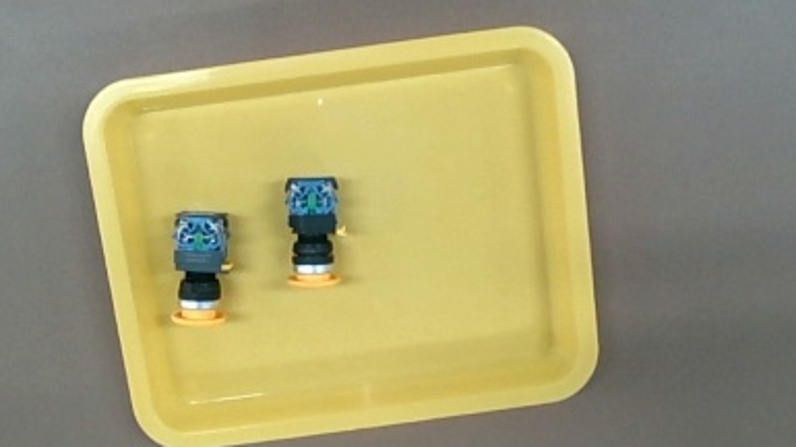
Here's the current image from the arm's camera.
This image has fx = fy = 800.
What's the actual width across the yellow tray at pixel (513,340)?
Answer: My estimate is 0.337 m.
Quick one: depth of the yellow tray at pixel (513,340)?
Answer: It's about 0.594 m away.
